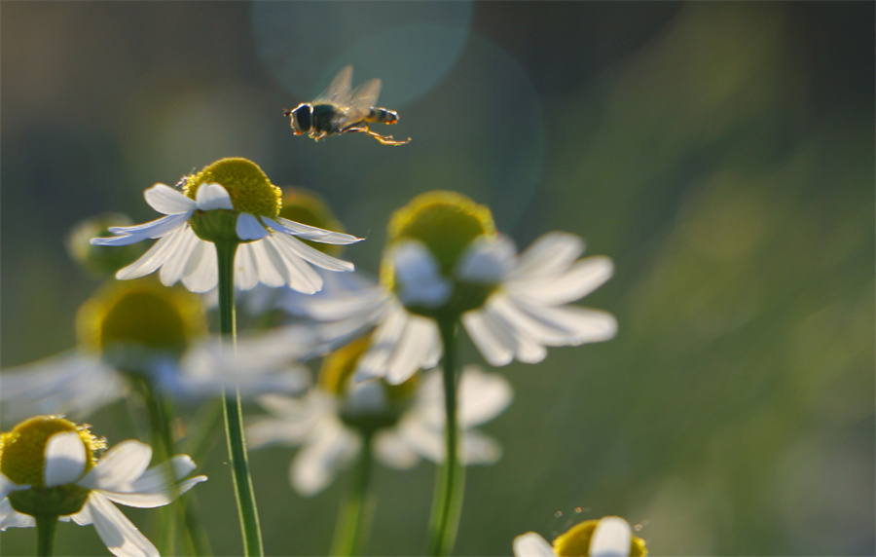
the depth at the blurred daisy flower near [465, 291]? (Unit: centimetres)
I'd estimate 8.5 cm.
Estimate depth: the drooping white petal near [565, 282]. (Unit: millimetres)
I'd say 90 mm.
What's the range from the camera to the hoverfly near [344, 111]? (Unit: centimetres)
Depth: 8.8 cm.
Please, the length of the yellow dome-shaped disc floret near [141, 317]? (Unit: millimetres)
I'd put the yellow dome-shaped disc floret near [141, 317] at 10 mm.
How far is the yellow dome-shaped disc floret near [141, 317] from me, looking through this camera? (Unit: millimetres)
98 mm, roughly.
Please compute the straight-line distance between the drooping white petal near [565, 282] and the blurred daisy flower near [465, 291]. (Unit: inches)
Roughly 0.4 in.
